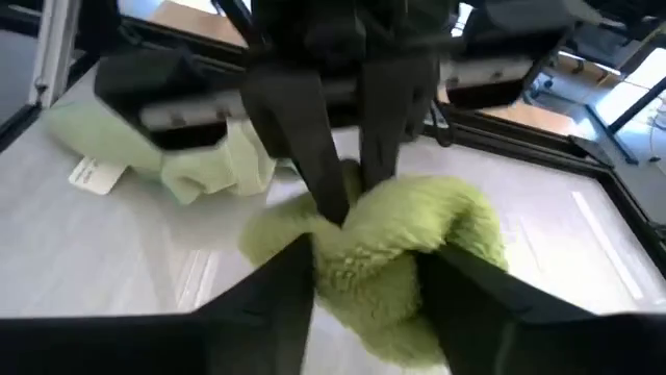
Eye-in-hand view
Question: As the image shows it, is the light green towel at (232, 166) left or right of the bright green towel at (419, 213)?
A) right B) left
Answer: B

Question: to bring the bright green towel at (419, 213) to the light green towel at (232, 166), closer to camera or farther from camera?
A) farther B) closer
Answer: A

